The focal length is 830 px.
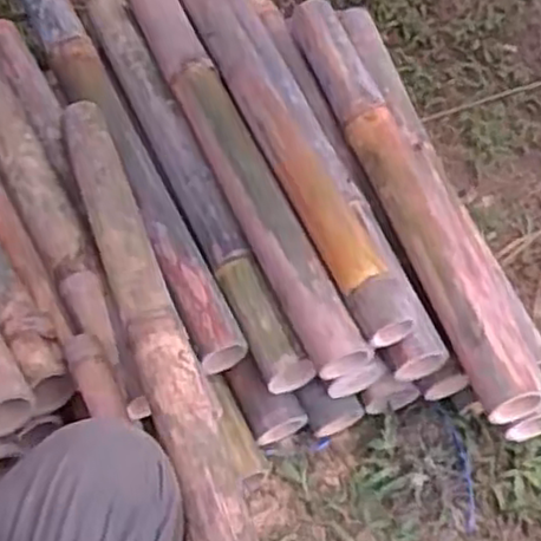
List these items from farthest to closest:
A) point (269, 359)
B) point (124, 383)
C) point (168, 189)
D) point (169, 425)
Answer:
point (168, 189) > point (269, 359) > point (124, 383) > point (169, 425)

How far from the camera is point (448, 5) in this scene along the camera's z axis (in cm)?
137.1

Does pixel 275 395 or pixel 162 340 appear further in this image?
pixel 275 395

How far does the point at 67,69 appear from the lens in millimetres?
1038

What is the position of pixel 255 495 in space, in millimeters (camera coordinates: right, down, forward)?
(-16, 236, 879)

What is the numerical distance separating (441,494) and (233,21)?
60.4 centimetres

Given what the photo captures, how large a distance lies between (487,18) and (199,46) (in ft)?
1.916

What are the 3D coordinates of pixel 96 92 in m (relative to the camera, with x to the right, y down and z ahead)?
(-0.218, -0.222, 1.034)

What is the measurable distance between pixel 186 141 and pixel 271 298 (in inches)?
9.34

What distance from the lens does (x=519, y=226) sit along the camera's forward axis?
110.2cm

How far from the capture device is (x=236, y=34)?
1.024 m

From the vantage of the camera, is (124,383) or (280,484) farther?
(280,484)

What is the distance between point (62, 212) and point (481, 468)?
1.701ft

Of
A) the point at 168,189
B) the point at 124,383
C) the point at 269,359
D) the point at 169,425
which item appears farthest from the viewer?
the point at 168,189

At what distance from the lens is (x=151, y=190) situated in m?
0.965

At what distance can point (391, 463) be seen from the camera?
0.900 metres

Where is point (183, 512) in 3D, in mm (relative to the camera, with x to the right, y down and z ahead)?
(-64, 178, 615)

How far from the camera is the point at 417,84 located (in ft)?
4.073

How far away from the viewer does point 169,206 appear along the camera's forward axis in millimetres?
959

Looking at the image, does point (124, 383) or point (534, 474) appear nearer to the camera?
point (124, 383)

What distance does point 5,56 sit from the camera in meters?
1.001

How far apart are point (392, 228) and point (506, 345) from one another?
180mm

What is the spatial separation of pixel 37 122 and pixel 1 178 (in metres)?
0.091
